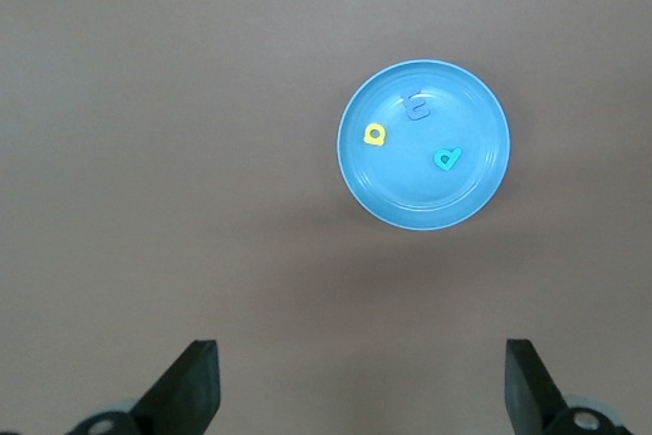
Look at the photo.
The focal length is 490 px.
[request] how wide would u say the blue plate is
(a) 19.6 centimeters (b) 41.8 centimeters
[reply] a
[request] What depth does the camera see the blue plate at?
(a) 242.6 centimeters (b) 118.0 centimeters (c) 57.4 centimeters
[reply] c
